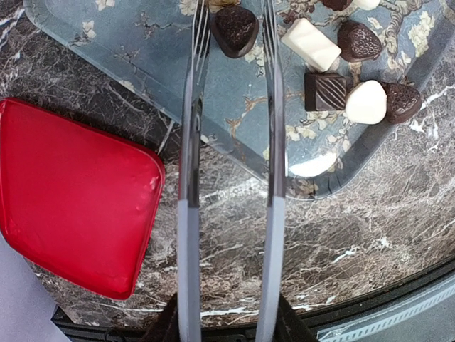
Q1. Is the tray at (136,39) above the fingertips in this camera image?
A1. Yes.

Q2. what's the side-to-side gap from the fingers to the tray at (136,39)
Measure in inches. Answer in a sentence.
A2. For the fingers to line up with the tray at (136,39), the hand should shift 2.4 inches to the left.

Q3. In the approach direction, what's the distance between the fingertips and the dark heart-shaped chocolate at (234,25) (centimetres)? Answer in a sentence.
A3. The forward distance from the fingertips along the tool axis to the dark heart-shaped chocolate at (234,25) is 8.8 centimetres.

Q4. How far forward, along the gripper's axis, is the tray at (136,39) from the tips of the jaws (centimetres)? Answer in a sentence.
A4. For the fingertips to be even with the tray at (136,39), the arm must advance 10.5 centimetres.

